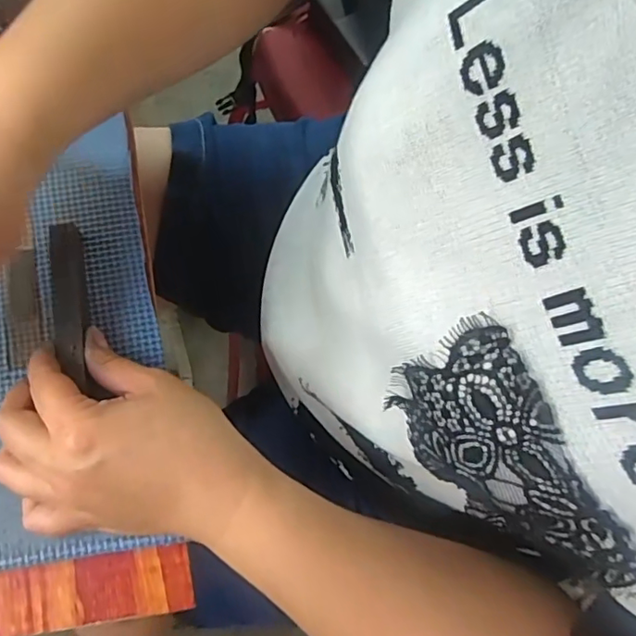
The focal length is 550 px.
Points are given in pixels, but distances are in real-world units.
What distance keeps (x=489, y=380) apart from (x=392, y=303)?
0.176 ft

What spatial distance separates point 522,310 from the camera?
0.21 metres

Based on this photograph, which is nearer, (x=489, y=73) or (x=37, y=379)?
(x=489, y=73)

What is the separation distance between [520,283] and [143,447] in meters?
0.16

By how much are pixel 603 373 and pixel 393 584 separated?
133 mm

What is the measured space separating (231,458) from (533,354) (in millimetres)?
129

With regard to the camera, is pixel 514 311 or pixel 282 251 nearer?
pixel 514 311

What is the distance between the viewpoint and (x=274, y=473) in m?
0.26

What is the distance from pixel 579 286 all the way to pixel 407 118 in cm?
8.4

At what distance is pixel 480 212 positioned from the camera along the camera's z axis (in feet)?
0.70

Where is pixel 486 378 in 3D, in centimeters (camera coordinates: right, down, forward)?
(5.5, 2.0, 20.9)

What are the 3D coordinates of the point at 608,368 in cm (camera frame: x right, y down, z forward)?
(8.5, 1.5, 19.3)

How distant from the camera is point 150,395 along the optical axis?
0.806 ft

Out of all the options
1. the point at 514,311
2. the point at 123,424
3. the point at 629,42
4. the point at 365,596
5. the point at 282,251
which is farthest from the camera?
the point at 282,251

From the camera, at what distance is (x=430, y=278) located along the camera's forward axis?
0.23m

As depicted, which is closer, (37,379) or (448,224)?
(448,224)

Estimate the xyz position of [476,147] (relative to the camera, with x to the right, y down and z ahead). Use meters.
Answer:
(0.053, -0.061, 0.211)

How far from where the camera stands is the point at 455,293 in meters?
0.22

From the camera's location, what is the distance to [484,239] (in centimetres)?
21.5

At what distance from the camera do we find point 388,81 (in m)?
0.23

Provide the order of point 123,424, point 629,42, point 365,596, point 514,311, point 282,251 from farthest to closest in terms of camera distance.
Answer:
point 282,251 > point 365,596 > point 123,424 > point 514,311 > point 629,42

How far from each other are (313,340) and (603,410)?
191 mm

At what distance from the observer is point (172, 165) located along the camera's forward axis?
0.45 metres
